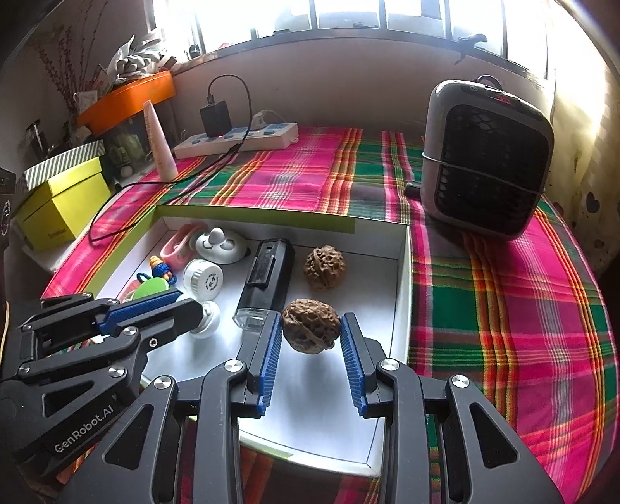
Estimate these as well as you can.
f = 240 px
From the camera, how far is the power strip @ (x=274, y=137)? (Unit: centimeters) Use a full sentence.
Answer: The power strip @ (x=274, y=137) has a depth from the camera of 33.9 centimeters.
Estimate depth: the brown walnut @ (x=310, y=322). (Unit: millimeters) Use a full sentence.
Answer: The z-distance from the camera to the brown walnut @ (x=310, y=322) is 108 millimeters.
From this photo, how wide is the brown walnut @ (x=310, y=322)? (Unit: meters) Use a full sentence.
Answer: A gripper closing on the brown walnut @ (x=310, y=322) needs an opening of about 0.028 meters.
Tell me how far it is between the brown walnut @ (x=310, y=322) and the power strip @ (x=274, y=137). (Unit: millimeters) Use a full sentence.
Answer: The segment joining the brown walnut @ (x=310, y=322) and the power strip @ (x=274, y=137) has a length of 325 millimeters.
